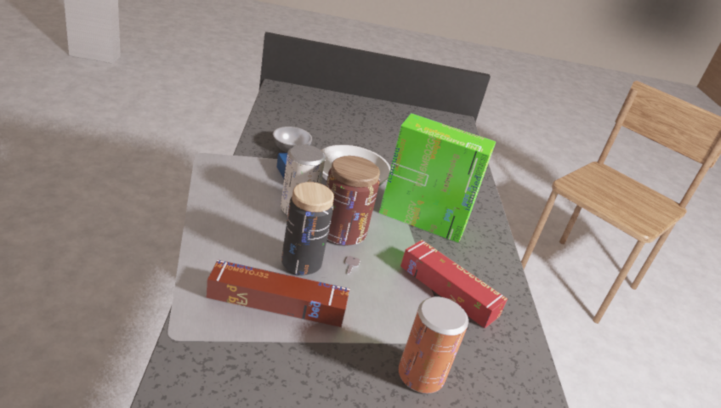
Would you say the box at pixel <277, 292> lies more than 0.4 m from where the camera is? Yes or no?
yes

What's the camera's distance to the jar at pixel <351, 198>?
0.964 m

Is it the point at <274, 182> or the point at <459, 341> that's farther from the camera?
the point at <274, 182>

